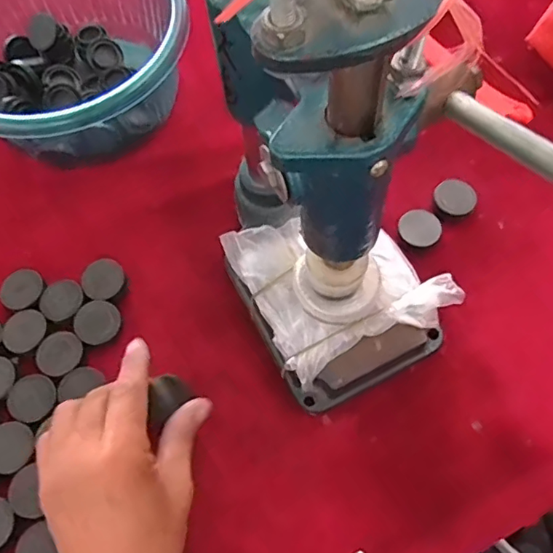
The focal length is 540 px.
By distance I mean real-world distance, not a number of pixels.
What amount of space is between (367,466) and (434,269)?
0.155 metres

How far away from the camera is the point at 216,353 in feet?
1.289

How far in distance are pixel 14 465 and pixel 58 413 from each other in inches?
2.59

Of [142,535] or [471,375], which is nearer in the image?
[142,535]

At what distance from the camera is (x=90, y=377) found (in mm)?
378

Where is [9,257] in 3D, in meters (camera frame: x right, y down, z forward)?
(-0.226, -0.016, 0.453)

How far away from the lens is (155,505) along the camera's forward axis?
0.955ft

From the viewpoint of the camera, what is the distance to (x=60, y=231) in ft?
1.484

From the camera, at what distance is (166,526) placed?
0.294 meters

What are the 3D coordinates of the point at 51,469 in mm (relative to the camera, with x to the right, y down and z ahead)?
(-129, 111, 308)

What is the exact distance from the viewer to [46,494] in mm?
301

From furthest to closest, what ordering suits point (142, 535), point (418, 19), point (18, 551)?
point (18, 551) → point (142, 535) → point (418, 19)

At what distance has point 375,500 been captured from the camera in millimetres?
348

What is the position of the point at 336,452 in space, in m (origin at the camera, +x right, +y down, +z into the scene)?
(0.041, 0.119, 0.362)

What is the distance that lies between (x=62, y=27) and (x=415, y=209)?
37.4cm

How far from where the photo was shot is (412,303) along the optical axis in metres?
0.363

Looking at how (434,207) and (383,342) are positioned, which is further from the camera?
(434,207)

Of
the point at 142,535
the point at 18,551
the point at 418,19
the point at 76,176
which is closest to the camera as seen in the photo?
the point at 418,19

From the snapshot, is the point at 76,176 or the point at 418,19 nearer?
the point at 418,19

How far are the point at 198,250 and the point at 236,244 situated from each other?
0.052m

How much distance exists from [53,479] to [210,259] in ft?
0.613

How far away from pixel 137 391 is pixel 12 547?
0.134 metres

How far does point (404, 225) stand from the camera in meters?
0.423
